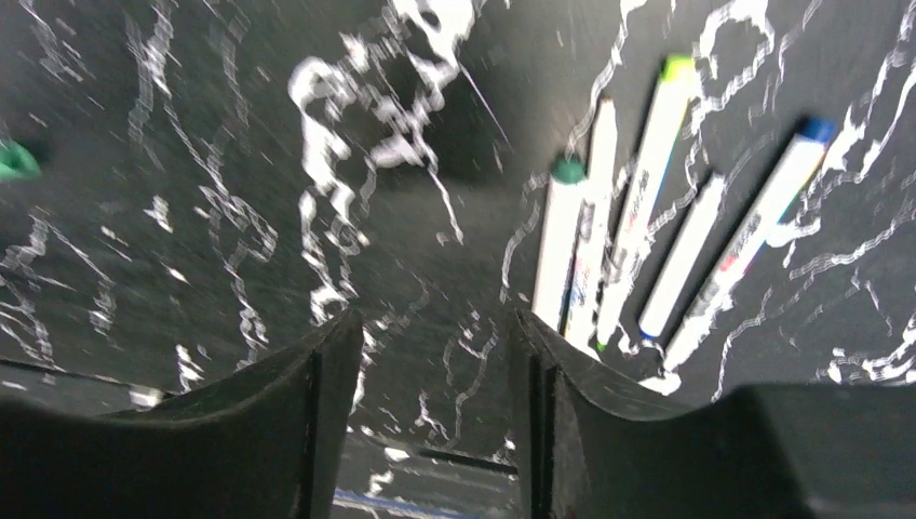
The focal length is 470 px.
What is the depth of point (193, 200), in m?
0.20
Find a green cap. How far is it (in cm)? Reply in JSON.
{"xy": [17, 161], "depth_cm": 19.2}
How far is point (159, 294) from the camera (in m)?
0.24
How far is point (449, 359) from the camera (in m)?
0.25
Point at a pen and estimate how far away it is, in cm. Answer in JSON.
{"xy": [806, 150], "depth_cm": 16.6}
